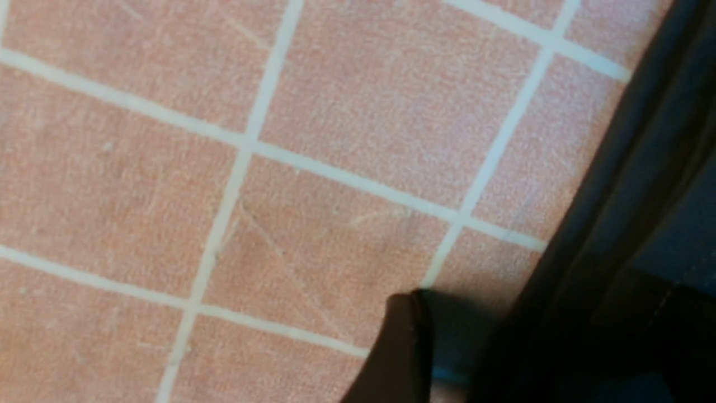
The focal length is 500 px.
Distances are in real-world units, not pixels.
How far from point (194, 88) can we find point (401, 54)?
0.040m

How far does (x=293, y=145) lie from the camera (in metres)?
0.102

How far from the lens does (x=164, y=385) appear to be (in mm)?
120

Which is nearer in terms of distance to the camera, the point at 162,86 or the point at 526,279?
the point at 162,86

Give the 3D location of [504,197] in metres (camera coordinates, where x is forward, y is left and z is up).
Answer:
(0.110, -0.032, 0.002)

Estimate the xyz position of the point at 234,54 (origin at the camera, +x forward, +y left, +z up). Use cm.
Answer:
(9.5, 2.3, 2.9)

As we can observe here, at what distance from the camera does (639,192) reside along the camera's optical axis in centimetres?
10.6

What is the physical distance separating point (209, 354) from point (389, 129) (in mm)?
67

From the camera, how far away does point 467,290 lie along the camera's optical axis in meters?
0.118

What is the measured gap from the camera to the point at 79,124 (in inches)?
3.83

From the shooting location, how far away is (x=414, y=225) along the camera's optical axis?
0.364 ft

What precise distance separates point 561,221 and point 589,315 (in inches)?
0.90

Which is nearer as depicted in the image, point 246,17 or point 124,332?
point 246,17

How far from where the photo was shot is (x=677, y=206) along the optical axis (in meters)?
0.105

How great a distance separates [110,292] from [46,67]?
4.8cm

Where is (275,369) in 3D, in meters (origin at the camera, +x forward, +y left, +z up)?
(0.121, 0.020, -0.039)

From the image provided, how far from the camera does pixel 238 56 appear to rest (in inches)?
3.75

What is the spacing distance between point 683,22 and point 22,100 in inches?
4.96

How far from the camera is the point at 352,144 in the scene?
10.3 centimetres

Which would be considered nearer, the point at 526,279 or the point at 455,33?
the point at 455,33

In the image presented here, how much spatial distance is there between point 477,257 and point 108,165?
0.080 m
